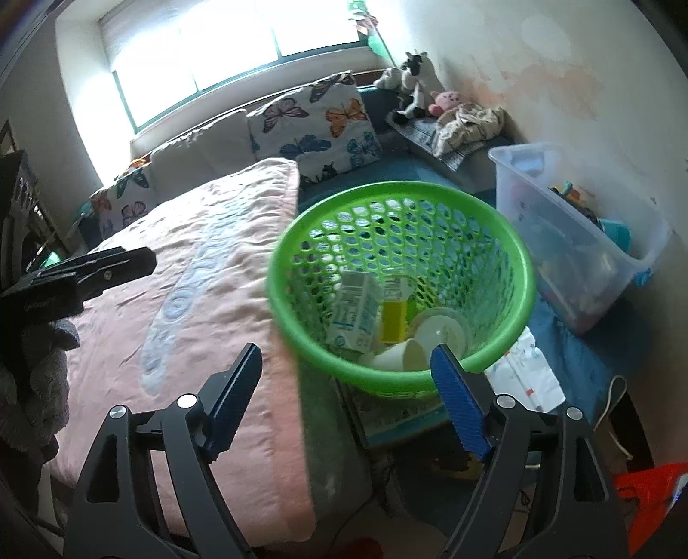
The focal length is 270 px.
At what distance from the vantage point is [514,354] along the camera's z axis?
42.6 centimetres

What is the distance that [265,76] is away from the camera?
144.0 centimetres

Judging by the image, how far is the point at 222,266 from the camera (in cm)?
31.0

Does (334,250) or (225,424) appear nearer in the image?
(225,424)

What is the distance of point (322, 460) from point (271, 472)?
4.7 cm

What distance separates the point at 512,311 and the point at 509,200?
443 millimetres

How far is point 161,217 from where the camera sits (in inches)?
20.58

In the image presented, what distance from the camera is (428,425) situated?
340mm

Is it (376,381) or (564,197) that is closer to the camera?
(376,381)

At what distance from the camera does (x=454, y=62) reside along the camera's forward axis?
795mm

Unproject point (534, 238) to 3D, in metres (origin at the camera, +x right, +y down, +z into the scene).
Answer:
(0.409, -0.085, 0.465)

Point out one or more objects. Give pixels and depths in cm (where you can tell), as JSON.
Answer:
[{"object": "white lid", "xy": [441, 329], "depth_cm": 33.2}, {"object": "yellow carton", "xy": [394, 320], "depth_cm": 36.8}, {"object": "white wrapper", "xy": [527, 374], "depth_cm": 38.8}, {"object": "green plastic basket", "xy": [508, 245], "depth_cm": 24.6}, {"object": "paper cup", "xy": [394, 355], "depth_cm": 29.9}, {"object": "clear storage bin", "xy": [572, 241]}]

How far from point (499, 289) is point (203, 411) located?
29.4 centimetres

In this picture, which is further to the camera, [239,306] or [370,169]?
[370,169]

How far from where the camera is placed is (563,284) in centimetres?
40.7

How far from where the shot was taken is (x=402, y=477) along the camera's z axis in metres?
0.334

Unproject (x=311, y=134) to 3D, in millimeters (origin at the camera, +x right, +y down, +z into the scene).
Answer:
(-154, -641, 1067)

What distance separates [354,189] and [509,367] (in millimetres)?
422
